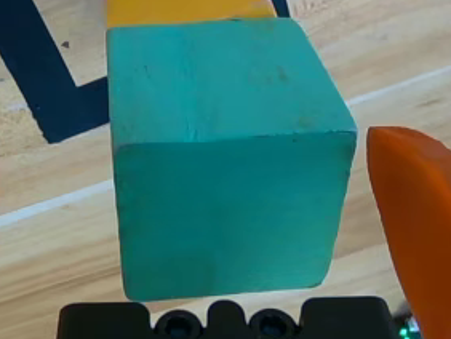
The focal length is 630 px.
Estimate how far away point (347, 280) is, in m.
0.316
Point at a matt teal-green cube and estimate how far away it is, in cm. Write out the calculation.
Pixel: (232, 125)
Edge pixels: (113, 165), (354, 148)
Size in pixels = sqrt((354 - 113)^2 + (165 - 148)^2) = 242 px
Real size: about 4.6 cm
Distance = focal length * real size / size in pixels = 630 * 4.6 / 242 = 12.0 cm
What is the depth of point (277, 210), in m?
0.129
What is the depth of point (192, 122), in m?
0.121
